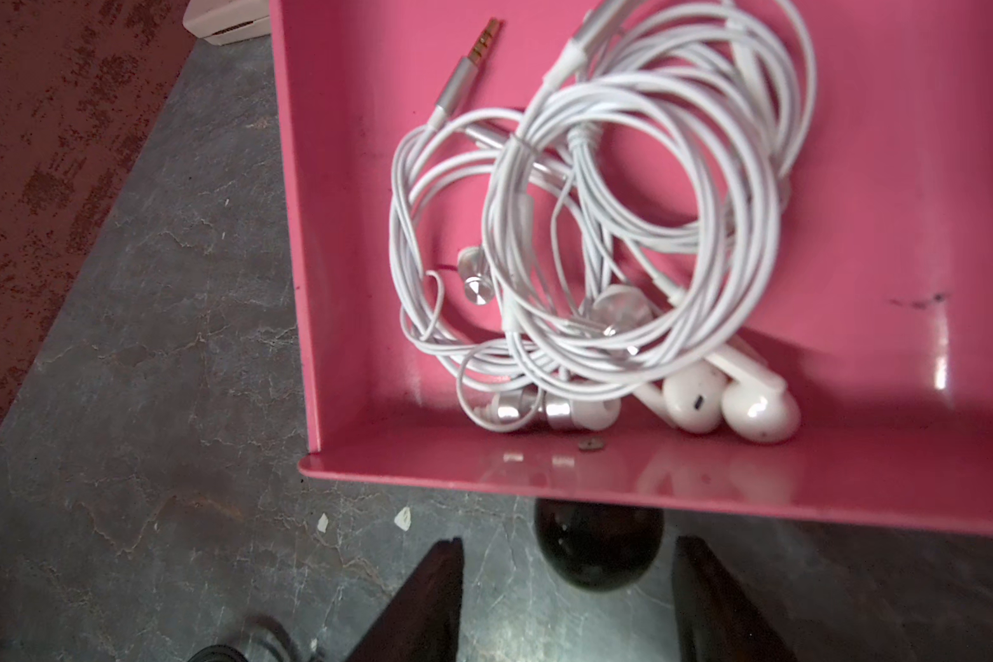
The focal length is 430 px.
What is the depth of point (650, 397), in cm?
10.5
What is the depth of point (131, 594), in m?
0.245
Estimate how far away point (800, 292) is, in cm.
10.1
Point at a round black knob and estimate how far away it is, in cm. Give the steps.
Location: (600, 542)
Endpoints: (539, 542), (656, 552)
Size in pixels = √((656 − 539)² + (552 − 542)²) = 117 px
Physical size ≈ 2.8 cm
Depth = focal length × physical size ÷ size in pixels = 430 × 2.8 ÷ 117 = 10.3 cm
